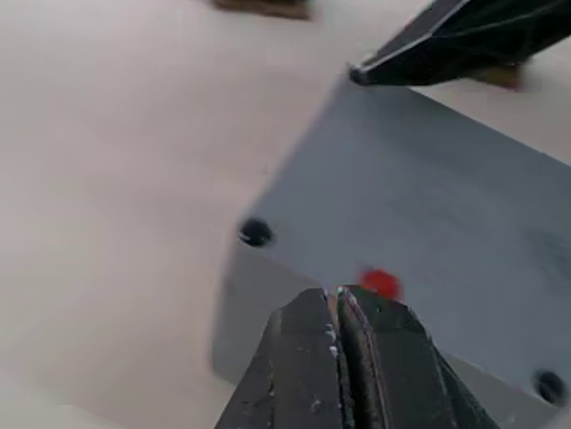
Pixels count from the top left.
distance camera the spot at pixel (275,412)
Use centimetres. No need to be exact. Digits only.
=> 7
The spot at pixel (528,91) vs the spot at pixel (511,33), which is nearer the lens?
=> spot at pixel (511,33)
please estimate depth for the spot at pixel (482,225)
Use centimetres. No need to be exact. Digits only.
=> 15
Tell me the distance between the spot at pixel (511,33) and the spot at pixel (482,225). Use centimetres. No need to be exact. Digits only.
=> 5
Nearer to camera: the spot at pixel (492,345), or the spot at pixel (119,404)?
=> spot at pixel (492,345)
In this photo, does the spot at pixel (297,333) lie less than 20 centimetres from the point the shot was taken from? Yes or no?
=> yes
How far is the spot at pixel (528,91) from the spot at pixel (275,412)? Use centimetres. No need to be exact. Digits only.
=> 22
